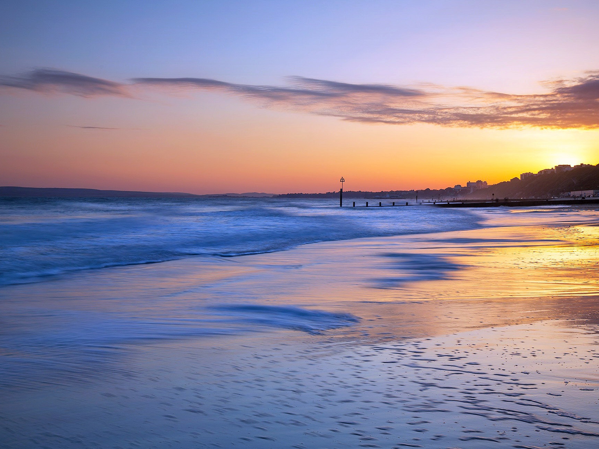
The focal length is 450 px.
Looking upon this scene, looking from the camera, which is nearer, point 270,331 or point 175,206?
point 270,331

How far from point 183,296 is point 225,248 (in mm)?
7117

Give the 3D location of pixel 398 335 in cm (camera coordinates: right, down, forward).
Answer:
(82, 93, 381)

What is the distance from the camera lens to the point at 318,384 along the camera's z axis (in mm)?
2727

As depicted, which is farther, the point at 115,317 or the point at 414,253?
the point at 414,253

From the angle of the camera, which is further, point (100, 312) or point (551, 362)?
point (100, 312)

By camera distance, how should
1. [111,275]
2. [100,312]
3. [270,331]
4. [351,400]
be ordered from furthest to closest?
[111,275]
[100,312]
[270,331]
[351,400]

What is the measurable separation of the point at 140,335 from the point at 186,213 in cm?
3513

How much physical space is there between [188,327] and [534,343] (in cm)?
297

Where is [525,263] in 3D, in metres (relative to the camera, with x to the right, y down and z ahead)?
(4.18, 0.72, 8.48)

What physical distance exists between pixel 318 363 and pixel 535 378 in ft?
4.40

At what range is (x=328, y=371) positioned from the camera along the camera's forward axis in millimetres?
2963

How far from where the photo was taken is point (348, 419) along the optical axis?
2.26m

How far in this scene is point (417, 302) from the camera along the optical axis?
525 centimetres

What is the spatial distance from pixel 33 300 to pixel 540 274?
7258 millimetres

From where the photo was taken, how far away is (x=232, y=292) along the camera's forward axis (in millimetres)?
6140

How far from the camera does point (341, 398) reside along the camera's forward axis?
8.22ft

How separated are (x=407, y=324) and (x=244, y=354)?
5.21 feet

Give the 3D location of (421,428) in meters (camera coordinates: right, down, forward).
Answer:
(0.57, 0.97, 2.16)

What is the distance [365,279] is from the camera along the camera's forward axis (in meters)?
7.02

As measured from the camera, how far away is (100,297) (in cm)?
589

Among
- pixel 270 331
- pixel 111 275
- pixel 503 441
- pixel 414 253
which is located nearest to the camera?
pixel 503 441

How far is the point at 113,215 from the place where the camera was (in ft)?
98.2
